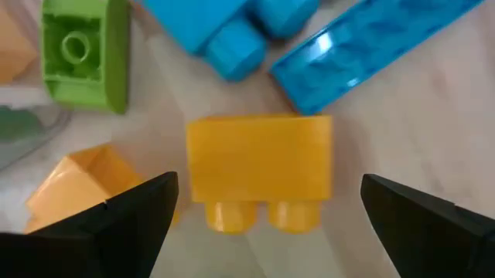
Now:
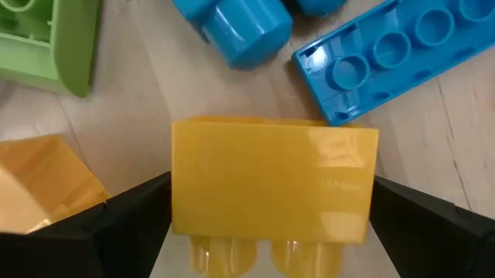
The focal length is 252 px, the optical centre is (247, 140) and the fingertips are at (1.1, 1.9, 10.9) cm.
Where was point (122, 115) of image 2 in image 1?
[151, 123]
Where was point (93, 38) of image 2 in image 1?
[125, 70]
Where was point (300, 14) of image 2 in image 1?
[274, 36]
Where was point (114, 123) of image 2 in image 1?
[146, 130]
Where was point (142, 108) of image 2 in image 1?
[165, 117]
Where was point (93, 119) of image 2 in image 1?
[131, 128]
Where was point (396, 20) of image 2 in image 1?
[346, 32]
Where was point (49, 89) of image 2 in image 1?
[99, 111]
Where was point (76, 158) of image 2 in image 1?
[121, 160]
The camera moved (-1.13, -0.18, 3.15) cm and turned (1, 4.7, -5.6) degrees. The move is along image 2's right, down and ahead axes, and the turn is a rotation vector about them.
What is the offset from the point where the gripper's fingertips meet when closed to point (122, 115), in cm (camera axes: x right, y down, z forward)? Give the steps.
Match in image 1: (151, 123)
Lens distortion: small
Without the rotation = (151, 123) rotated by (-1, -4.7, 5.6) degrees = (129, 116)
Shift in x = 129 - 122 = 7 px, too small to triangulate
Estimated depth: about 10.8 cm
Right of the camera = (x - centre x) * depth / focal length = (122 - 247) * 10.8 / 252 = -5.4 cm
Down from the camera = (y - centre y) * depth / focal length = (115 - 140) * 10.8 / 252 = -1.1 cm
Offset = (right, down, depth) - fingertips = (-5.4, -1.1, 10.8) - (1.1, 1.9, 10.9) = (-6.5, -3.0, -0.1) cm
Is that point where the fingertips would close? no
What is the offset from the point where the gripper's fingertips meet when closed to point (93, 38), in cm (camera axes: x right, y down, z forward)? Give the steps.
Match in image 1: (125, 70)
Lens distortion: small
Without the rotation = (125, 70) rotated by (-1, -4.7, 5.6) degrees = (107, 59)
Shift in y = 59 - 38 = 21 px
Pixels from centre = 59 - 140 = -81 px
Depth = (focal length * move down - pixels from centre * move ahead) / shift = (252 * (-0.18) - (-81) * 3.15) / 21 = (-45.36 - (-255.15)) / 21 = 209.79 / 21 = 10.0 cm
Right of the camera = (x - centre x) * depth / focal length = (93 - 247) * 10.0 / 252 = -6.1 cm
Down from the camera = (y - centre y) * depth / focal length = (38 - 140) * 10.0 / 252 = -4.0 cm
Offset = (right, down, depth) - fingertips = (-6.1, -4.0, 10.0) - (1.1, 1.9, 10.9) = (-7.2, -5.9, -0.9) cm
Is that point where the fingertips would close? no
